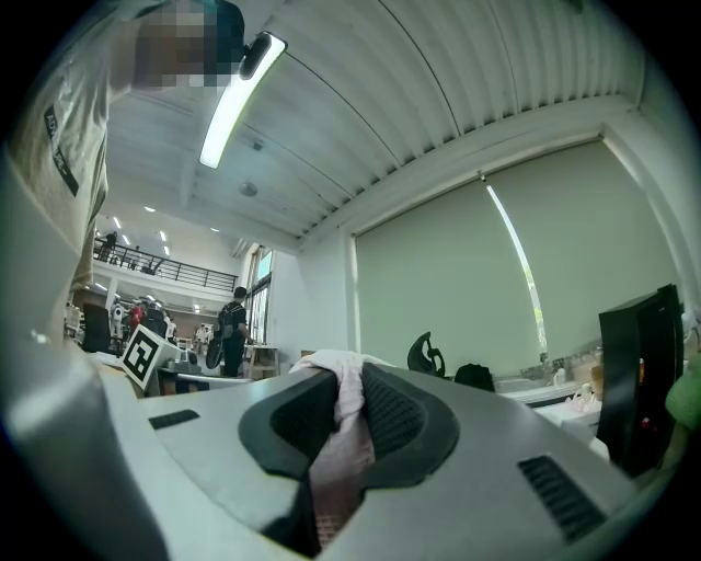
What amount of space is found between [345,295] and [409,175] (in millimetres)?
1578

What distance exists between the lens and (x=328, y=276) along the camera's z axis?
7.528 ft

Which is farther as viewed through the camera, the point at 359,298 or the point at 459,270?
the point at 359,298

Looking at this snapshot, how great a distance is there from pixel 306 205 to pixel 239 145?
1165 millimetres

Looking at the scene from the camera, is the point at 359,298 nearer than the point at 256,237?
Yes

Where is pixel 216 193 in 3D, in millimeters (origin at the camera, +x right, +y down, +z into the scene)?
(-1889, -1217, 1740)

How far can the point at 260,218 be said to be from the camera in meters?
2.389

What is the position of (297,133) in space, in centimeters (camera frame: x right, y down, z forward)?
(-53.8, -143.2, 123.5)

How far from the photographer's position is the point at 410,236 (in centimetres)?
179.4

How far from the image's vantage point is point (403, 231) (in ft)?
6.111

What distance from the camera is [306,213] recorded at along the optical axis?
7.815 feet

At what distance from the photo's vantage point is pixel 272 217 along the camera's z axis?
2.397 meters

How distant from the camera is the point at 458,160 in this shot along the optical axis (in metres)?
1.295

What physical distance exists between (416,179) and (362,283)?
140.1 cm

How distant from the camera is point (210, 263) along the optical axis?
20.346 ft

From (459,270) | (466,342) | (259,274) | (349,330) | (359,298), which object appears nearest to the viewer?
(466,342)

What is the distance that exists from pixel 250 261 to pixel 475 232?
812.0cm
